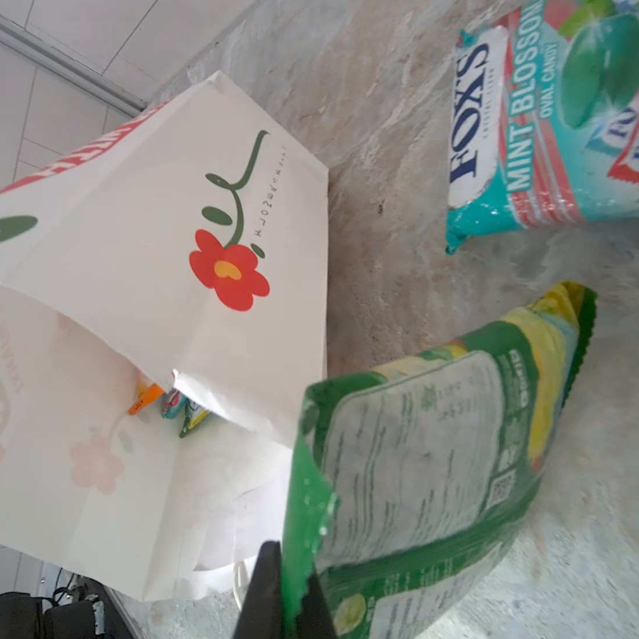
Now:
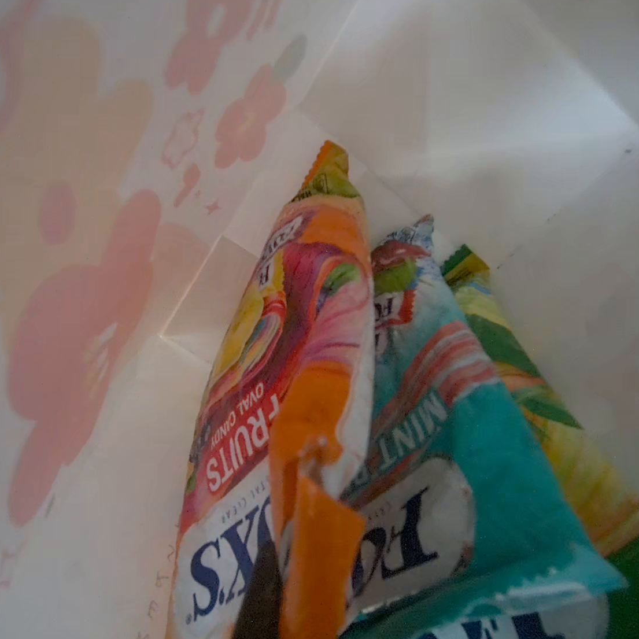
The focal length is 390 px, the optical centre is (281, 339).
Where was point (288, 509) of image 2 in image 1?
moved
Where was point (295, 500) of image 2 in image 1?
moved
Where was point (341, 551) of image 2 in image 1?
moved
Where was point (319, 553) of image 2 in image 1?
moved
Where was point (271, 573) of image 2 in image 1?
on the gripper
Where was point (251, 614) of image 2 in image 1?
on the gripper
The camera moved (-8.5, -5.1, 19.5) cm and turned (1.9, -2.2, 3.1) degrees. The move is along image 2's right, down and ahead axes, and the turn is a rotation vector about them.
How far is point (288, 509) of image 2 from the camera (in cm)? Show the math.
In image 1: it moved, so can't triangulate
Depth by eye: about 8.0 cm
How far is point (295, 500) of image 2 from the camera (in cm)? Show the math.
In image 1: it moved, so can't triangulate
Depth by eye: about 8.0 cm
